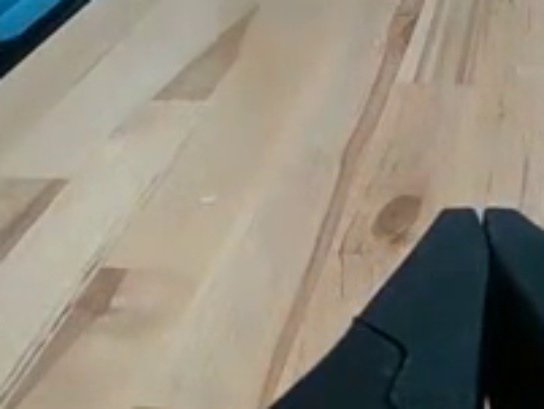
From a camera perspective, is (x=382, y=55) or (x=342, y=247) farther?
(x=382, y=55)

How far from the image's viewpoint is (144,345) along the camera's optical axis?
0.32m

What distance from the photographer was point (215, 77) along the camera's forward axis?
1.561ft

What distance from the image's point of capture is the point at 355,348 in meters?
0.07

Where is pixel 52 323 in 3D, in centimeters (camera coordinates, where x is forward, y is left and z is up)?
(34.0, 7.7, -4.2)

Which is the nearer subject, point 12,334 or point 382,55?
point 12,334

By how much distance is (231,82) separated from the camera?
46.7 cm

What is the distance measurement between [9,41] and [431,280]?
0.51m

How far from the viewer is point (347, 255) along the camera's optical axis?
13.31 inches

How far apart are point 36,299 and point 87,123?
0.425 feet

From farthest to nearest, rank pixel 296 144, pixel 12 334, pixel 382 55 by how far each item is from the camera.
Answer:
pixel 382 55, pixel 296 144, pixel 12 334

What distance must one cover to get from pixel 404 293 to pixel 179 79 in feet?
1.35

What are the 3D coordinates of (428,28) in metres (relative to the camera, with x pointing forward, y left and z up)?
(0.480, -0.088, 0.099)

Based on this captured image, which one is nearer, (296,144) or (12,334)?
(12,334)

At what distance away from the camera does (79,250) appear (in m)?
0.37

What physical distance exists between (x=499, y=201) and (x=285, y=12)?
9.24 inches

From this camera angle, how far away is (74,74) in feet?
1.66

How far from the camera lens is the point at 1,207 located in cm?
40.7

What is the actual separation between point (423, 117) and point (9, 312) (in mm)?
193

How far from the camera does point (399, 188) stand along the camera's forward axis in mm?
365

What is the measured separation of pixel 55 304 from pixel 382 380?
0.30 m

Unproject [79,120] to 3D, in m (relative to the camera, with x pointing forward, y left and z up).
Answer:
(0.460, 0.095, 0.044)

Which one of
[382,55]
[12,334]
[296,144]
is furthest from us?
[382,55]
